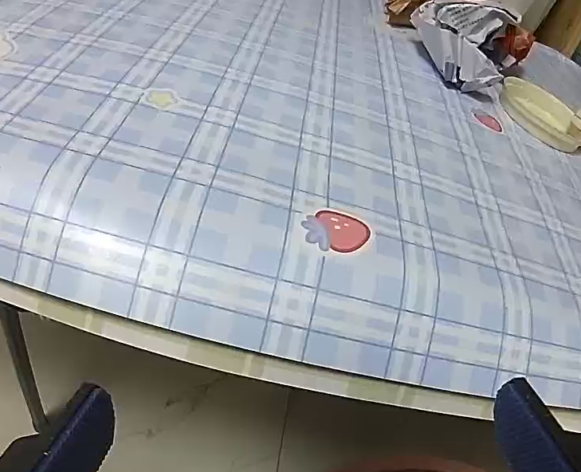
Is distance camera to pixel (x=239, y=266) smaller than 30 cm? Yes.
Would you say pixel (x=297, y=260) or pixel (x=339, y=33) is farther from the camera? I think pixel (x=339, y=33).
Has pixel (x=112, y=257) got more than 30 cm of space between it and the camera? No.
